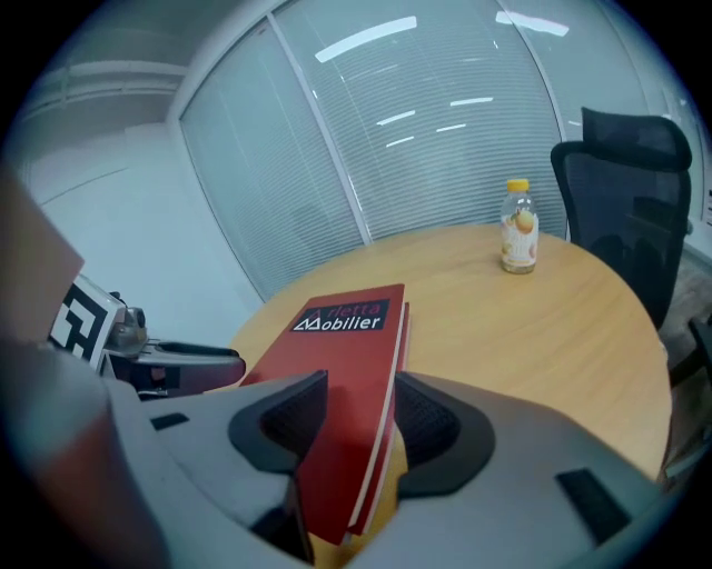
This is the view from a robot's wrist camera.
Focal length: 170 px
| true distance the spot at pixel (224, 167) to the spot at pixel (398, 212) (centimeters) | 116.9 |
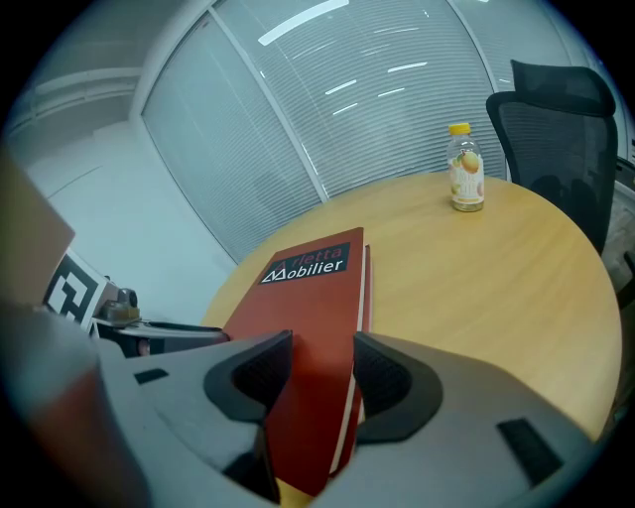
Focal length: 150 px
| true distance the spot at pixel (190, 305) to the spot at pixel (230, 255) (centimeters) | 57.4 |
